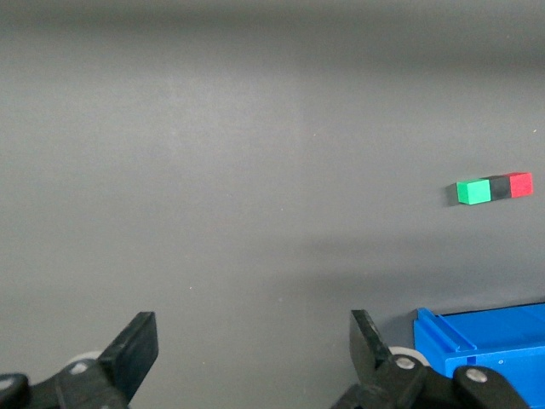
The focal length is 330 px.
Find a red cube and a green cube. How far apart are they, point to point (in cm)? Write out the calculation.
Red cube: at (521, 179), depth ≈ 52.7 cm
Green cube: at (473, 191), depth ≈ 52.5 cm
Offset across the image ≈ 8.1 cm
Depth offset = 52.7 − 52.5 = 0.2 cm
Straight-line distance = √(offset across the image² + depth offset²) = √(8.1² + 0.2²) = 8.1 cm
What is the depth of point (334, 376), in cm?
60.8
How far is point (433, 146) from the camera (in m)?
0.553
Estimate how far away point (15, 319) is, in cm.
58.4
